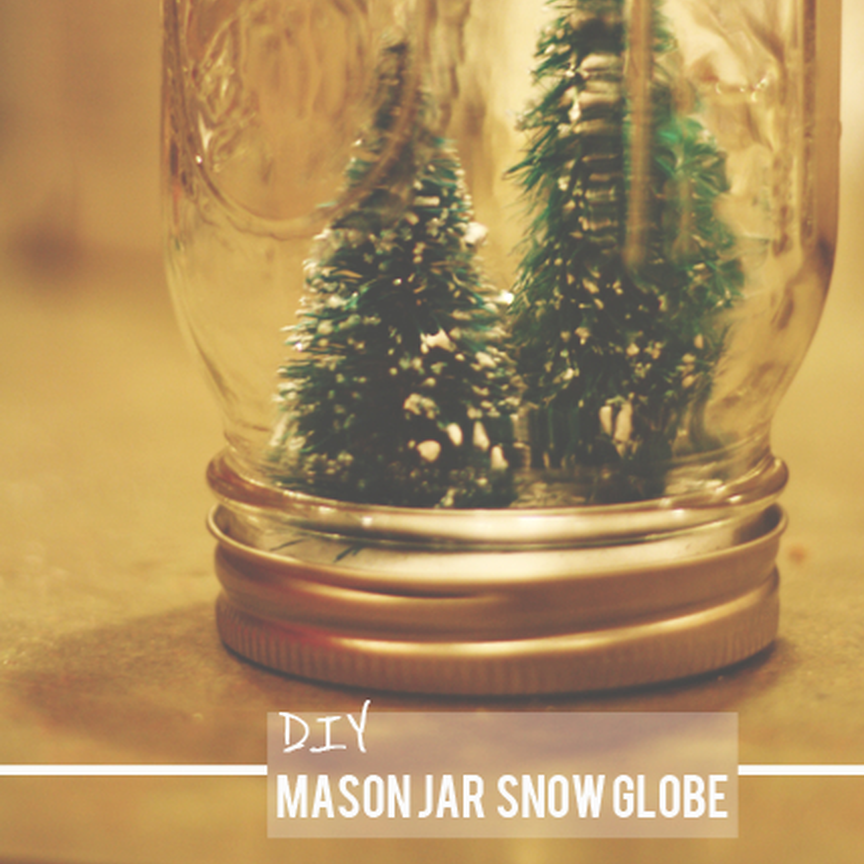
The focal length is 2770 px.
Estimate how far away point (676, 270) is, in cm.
33.7
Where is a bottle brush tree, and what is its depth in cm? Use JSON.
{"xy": [579, 235], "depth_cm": 33.4}
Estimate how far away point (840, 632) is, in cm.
35.4
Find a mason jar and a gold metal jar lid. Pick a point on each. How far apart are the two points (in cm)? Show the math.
Mason jar: pixel (502, 116), depth: about 34.3 cm
Gold metal jar lid: pixel (502, 612), depth: about 32.5 cm
Offset across the image: about 5.8 cm
Depth offset = 34.3 - 32.5 = 1.8 cm
Distance = sqrt(offset across the image^2 + depth offset^2) = sqrt(5.8^2 + 1.8^2) = 6.1 cm
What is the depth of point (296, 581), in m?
0.336
